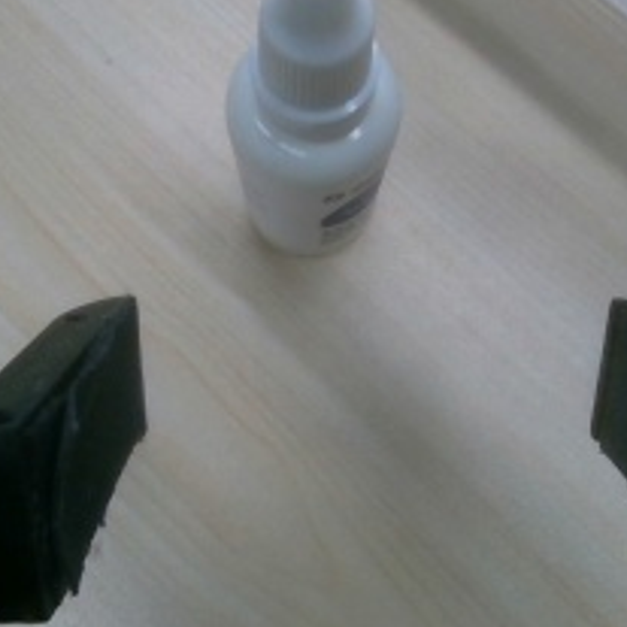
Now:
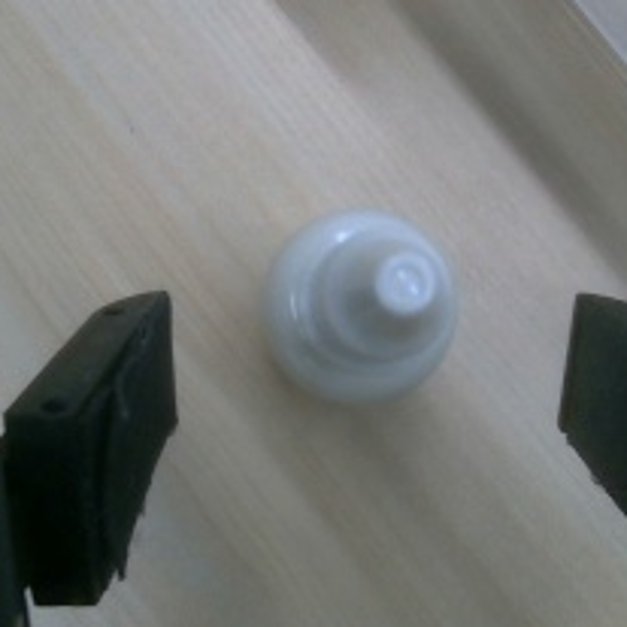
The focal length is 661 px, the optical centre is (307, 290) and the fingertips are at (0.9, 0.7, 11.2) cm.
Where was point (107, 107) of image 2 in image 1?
[84, 45]
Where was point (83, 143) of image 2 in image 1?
[66, 78]
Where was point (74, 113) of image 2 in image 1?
[55, 54]
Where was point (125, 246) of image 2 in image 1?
[113, 160]
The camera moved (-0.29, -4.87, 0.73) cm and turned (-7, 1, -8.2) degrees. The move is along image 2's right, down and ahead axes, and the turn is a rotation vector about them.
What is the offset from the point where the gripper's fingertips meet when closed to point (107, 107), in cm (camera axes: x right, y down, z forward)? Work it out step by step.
In image 1: (84, 45)
Lens distortion: small
With the camera's turn undone = (84, 45) rotated by (7, -1, 8.2) degrees = (103, -86)
Shift in y = -86 − 107 = -193 px
Pixels from centre = -86 − 290 = -376 px
Depth = (focal length × move down − pixels from centre × move ahead) ÷ shift = (661 × (-4.87) − (-376) × 0.73) ÷ (-193) = (-3219.07 − (-274.48)) ÷ (-193) = -2944.59 ÷ (-193) = 15.3 cm
Right of the camera = (x − centre x) × depth ÷ focal length = (107 − 307) × 15.3 ÷ 661 = -4.6 cm
Down from the camera = (y − centre y) × depth ÷ focal length = (107 − 290) × 15.3 ÷ 661 = -4.2 cm
From the fingertips = (right, down, depth) − fingertips = (-4.6, -4.2, 15.3) − (0.9, 0.7, 11.2) = (-5.5, -4.9, 4.1) cm
Between the fingers? no
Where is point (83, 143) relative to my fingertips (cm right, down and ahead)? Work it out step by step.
In image 1: (66, 78)
Lens distortion: small
With the camera's turn undone = (66, 78) rotated by (7, -1, 8.2) degrees = (81, -52)
Shift in y = -52 − 143 = -195 px
Pixels from centre = -52 − 290 = -342 px
Depth = (focal length × move down − pixels from centre × move ahead) ÷ shift = (661 × (-4.87) − (-342) × 0.73) ÷ (-195) = (-3219.07 − (-249.66)) ÷ (-195) = -2969.41 ÷ (-195) = 15.2 cm
Right of the camera = (x − centre x) × depth ÷ focal length = (83 − 307) × 15.2 ÷ 661 = -5.2 cm
Down from the camera = (y − centre y) × depth ÷ focal length = (143 − 290) × 15.2 ÷ 661 = -3.4 cm
From the fingertips = (right, down, depth) − fingertips = (-5.2, -3.4, 15.2) − (0.9, 0.7, 11.2) = (-6.1, -4.1, 4.0) cm
Between the fingers? no
